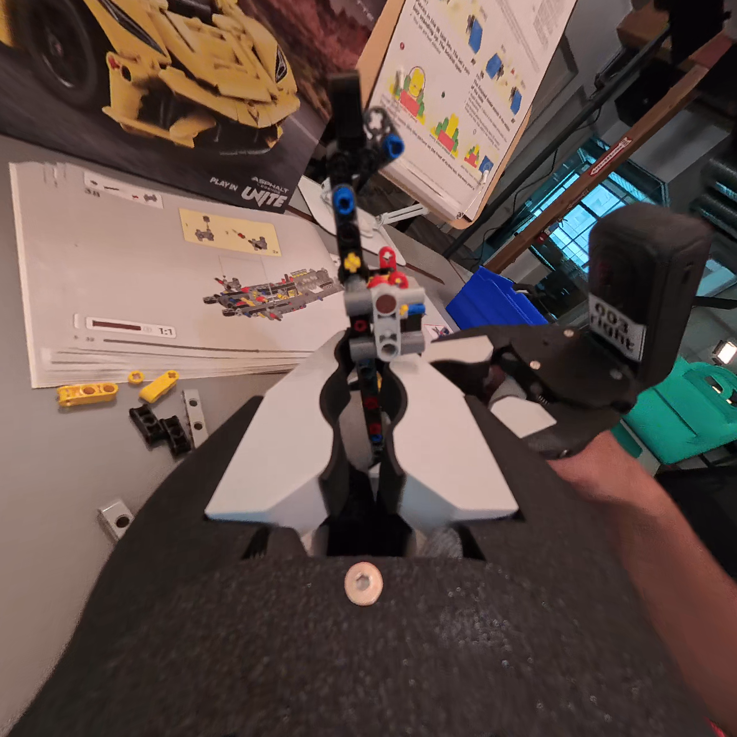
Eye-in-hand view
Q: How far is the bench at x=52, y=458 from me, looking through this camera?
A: about 5.6 inches
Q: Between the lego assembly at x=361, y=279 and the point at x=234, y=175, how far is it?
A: about 13.0 inches
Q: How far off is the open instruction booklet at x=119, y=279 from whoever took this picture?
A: about 8.5 inches
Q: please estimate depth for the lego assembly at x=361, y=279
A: about 4.2 inches
